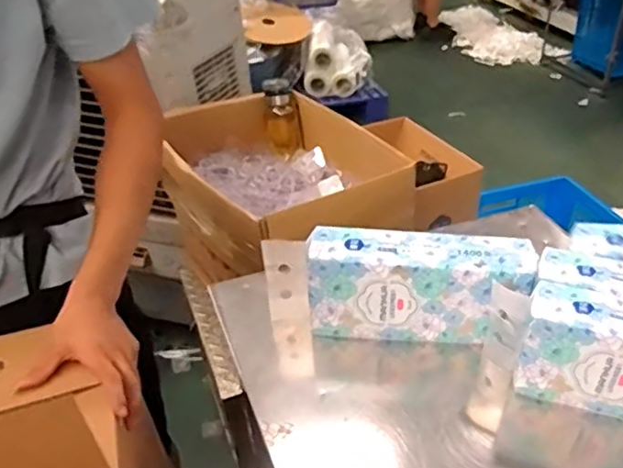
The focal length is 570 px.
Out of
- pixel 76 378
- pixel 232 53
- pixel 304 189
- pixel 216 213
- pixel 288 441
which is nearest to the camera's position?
pixel 76 378

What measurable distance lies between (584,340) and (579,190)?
135.2 cm

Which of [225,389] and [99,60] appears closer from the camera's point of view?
[99,60]

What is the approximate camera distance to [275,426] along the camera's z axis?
2.648 feet

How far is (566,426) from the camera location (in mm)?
805

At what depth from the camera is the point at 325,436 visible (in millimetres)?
800

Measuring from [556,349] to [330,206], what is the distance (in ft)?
1.818

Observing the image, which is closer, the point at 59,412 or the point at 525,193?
the point at 59,412

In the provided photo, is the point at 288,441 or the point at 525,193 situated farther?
the point at 525,193

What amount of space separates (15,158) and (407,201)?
2.399 feet

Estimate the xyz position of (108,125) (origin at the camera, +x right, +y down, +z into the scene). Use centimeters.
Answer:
(-24.8, -13.3, 81.1)

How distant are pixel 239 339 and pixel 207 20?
928mm

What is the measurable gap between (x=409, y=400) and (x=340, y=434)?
20.2 cm

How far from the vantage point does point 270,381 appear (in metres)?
0.882

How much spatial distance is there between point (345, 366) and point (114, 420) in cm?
41.4

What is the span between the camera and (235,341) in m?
0.962

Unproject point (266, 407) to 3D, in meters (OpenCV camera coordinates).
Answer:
(-0.061, 0.255, 0.842)

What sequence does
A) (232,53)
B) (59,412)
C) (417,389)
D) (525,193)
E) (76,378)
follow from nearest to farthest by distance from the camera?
1. (59,412)
2. (76,378)
3. (417,389)
4. (232,53)
5. (525,193)

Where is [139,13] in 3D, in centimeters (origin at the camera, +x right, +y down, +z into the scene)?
(-19.2, -25.5, 75.7)

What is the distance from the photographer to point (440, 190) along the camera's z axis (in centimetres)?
139.6

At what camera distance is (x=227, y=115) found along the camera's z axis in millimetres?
1538

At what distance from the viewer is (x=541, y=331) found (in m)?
0.733

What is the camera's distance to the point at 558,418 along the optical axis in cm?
80.4
